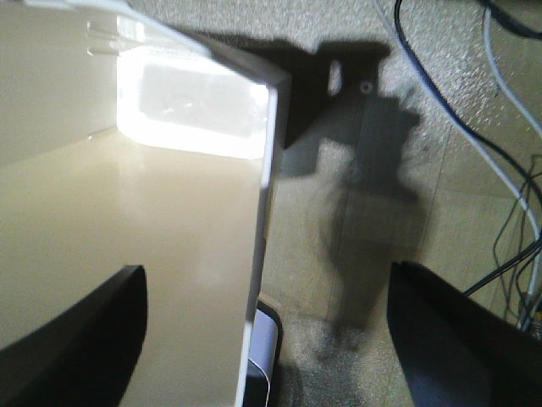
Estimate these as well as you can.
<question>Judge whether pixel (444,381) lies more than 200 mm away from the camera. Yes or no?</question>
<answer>no</answer>
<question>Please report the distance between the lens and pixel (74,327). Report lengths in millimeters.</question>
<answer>about 81 mm</answer>
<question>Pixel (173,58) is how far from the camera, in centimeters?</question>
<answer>about 63.9 cm</answer>
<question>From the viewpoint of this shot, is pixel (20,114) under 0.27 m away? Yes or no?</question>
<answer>no</answer>
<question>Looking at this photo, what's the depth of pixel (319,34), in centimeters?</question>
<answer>about 60.3 cm</answer>
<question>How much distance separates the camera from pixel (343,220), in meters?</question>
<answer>about 0.672 m</answer>
